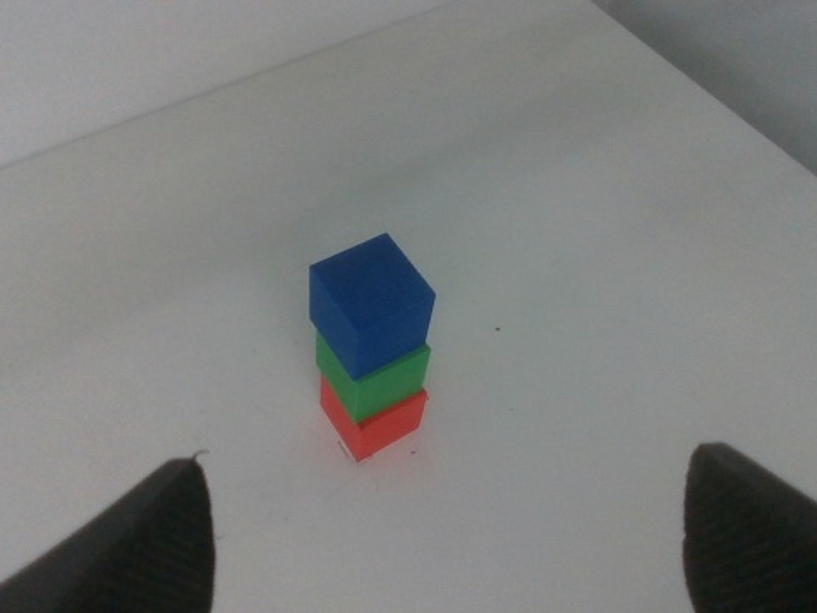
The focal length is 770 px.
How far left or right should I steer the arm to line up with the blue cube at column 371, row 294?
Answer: left 3.1 centimeters
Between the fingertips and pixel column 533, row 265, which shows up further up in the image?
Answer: pixel column 533, row 265
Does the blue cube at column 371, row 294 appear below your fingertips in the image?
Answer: no
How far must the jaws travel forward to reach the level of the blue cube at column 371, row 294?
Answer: 29.0 centimeters
